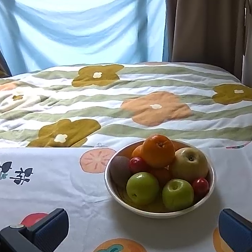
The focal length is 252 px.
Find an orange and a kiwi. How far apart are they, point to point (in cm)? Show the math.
Orange: at (158, 151), depth ≈ 42.1 cm
Kiwi: at (120, 165), depth ≈ 45.2 cm
Gap in the image plane ≈ 6.9 cm
Depth gap = 45.2 - 42.1 = 3.1 cm
Total distance = sqrt(gap in the image plane^2 + depth gap^2) = sqrt(6.9^2 + 3.1^2) = 7.6 cm
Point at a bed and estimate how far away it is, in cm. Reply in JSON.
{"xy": [104, 103], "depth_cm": 109.6}
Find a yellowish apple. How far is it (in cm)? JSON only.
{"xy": [191, 160], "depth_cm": 43.6}
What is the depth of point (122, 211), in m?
0.43
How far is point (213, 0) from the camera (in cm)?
129.9
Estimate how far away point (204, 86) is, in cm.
121.1
